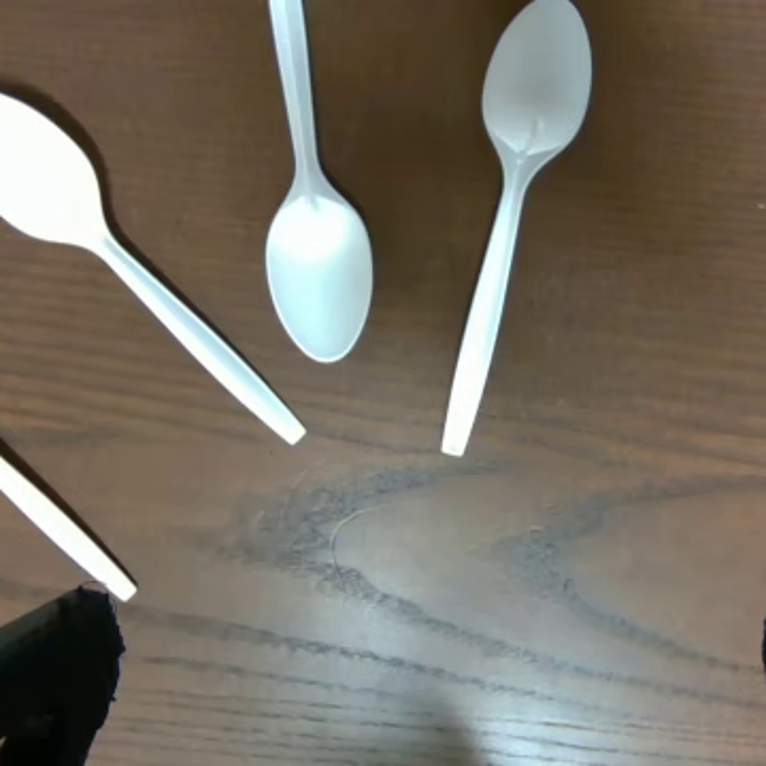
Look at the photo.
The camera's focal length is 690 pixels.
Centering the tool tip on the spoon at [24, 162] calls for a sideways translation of 146 millimeters left.
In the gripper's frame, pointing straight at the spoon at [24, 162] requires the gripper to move up.
